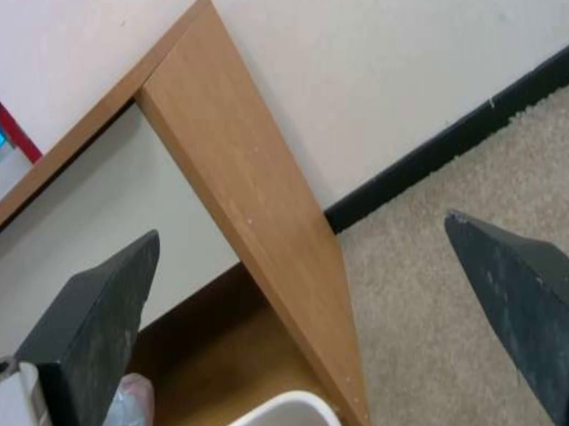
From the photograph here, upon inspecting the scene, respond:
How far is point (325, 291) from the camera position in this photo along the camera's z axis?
54.3 centimetres

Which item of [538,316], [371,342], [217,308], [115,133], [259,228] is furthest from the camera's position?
[217,308]

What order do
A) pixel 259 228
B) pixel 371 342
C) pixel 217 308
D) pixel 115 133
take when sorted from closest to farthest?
pixel 115 133 < pixel 259 228 < pixel 371 342 < pixel 217 308

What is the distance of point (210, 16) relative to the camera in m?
0.544

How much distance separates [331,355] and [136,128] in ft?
1.047

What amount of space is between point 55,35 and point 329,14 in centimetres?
50.1

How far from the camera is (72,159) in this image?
0.310m

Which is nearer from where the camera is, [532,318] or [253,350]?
[532,318]

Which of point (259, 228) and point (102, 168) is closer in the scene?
point (102, 168)

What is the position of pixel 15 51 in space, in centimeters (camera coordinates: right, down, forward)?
(-49.9, -22.6, 63.1)

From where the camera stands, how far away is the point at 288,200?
545mm

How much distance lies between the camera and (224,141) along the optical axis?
40.5cm

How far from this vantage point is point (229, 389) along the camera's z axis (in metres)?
0.583

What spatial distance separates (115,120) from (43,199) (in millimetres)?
100

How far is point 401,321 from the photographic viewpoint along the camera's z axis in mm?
584

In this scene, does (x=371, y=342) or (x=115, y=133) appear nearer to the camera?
(x=115, y=133)

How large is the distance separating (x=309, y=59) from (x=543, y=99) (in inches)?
18.42

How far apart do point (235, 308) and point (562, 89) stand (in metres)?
0.711

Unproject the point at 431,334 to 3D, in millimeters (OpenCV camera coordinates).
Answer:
(221, 138, 544)

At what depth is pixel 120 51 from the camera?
0.642 metres

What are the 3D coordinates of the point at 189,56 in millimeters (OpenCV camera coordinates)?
(-109, -134, 399)

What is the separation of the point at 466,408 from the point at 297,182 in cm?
35.5

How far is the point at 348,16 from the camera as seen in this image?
0.641 m
